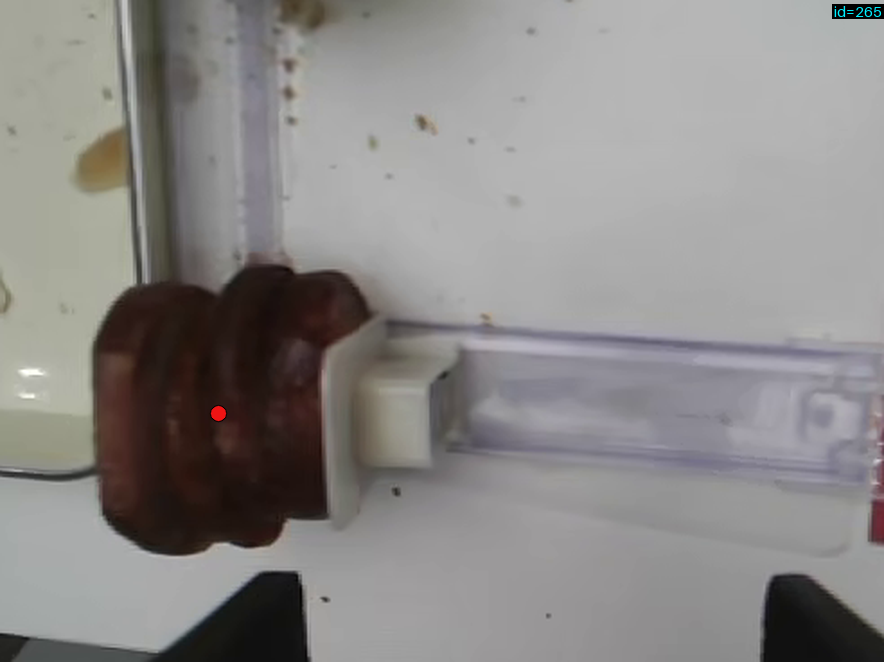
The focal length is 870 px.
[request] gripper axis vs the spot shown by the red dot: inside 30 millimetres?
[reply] Nope
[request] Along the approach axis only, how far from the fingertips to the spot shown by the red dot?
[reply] 63 millimetres
